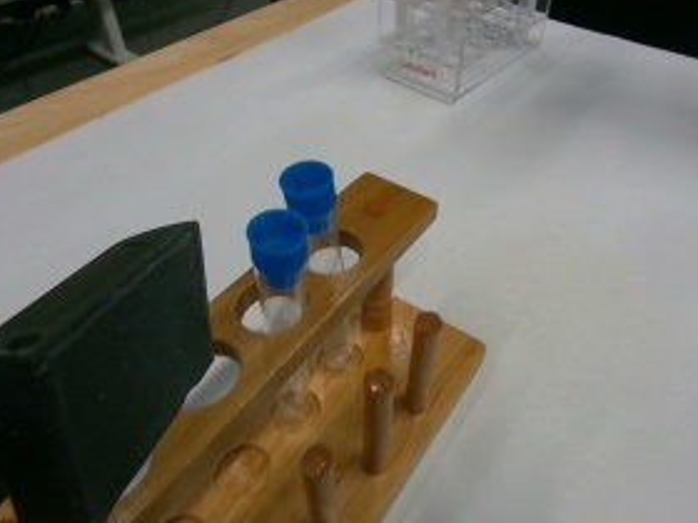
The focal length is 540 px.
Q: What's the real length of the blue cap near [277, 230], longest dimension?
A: Approximately 2 cm
